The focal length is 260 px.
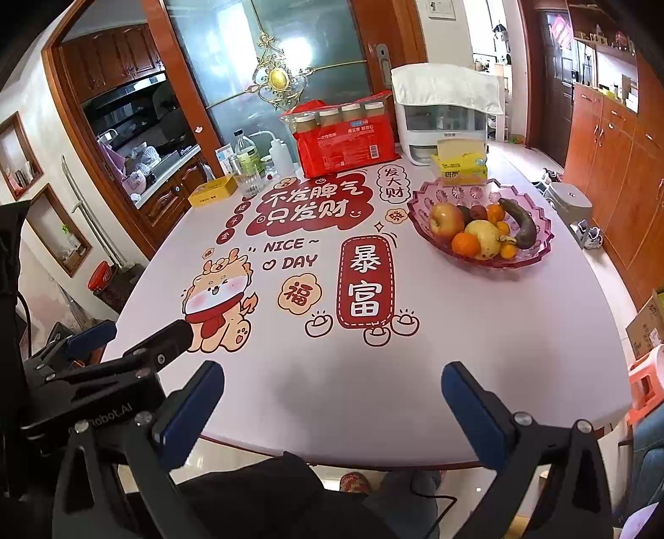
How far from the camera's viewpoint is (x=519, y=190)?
1.723 feet

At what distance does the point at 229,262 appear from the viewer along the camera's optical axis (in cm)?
56.6

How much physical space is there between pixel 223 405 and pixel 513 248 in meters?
0.526

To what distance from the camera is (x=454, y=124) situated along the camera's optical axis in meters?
0.566

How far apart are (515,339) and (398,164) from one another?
1.958 ft

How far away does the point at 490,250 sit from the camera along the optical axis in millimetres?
352

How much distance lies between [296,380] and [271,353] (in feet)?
0.216

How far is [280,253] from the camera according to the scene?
539mm

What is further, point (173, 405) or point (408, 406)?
point (408, 406)

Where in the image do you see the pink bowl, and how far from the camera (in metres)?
(421, 208), 0.456 metres

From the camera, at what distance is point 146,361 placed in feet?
0.310

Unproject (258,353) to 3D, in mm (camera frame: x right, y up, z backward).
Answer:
(-118, -132, -383)

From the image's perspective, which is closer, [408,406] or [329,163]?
[408,406]

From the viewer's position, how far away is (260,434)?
0.955 feet

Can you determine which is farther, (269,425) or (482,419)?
(269,425)

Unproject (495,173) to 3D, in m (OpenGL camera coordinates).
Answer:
(0.462, 0.281, -0.593)

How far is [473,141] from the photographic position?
54.6 centimetres

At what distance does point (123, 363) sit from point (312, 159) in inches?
28.40
